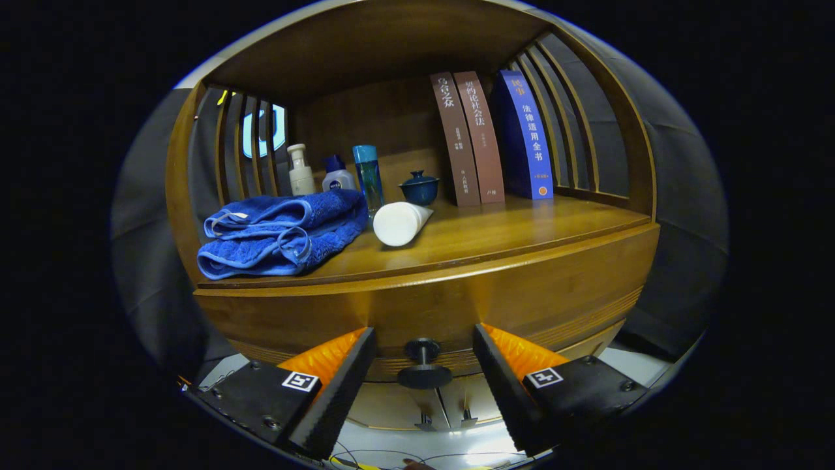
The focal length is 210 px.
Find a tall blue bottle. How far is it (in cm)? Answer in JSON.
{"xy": [368, 177], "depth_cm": 34.1}
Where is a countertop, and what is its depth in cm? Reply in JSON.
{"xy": [509, 241], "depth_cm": 15.1}
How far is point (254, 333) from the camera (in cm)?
14.1
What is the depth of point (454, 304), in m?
0.13
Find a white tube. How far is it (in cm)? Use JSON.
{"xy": [399, 223], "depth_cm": 17.2}
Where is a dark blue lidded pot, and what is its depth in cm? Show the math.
Pixel: (419, 188)
Endpoints: (405, 180), (436, 197)
Span in the image = √((436 − 405)² + (197 − 180)²) = 35 px
Actual span ≈ 6.4 cm
Depth = focal length × actual span ÷ span in the image = 210 × 6.4 ÷ 35 = 38.4 cm
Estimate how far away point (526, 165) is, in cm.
28.5
